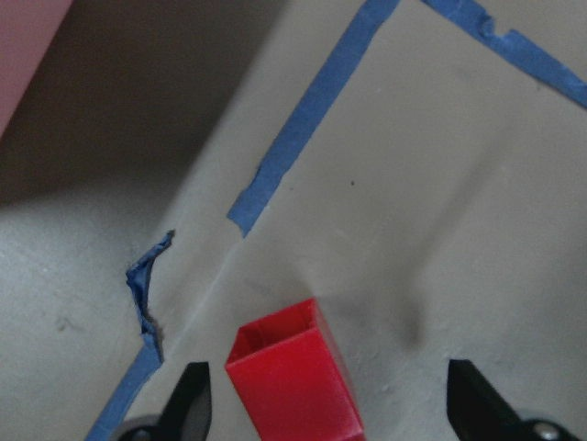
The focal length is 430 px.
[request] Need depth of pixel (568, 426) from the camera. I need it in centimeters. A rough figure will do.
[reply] 16 centimeters.
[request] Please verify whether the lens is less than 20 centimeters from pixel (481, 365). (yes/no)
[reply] Yes.
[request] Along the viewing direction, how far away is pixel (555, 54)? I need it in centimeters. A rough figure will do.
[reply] 15 centimeters.
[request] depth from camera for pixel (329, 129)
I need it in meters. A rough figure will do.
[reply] 0.15 meters.
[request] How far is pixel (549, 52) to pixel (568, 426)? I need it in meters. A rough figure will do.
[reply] 0.14 meters.
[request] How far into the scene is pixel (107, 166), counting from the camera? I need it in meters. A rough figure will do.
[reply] 0.15 meters.
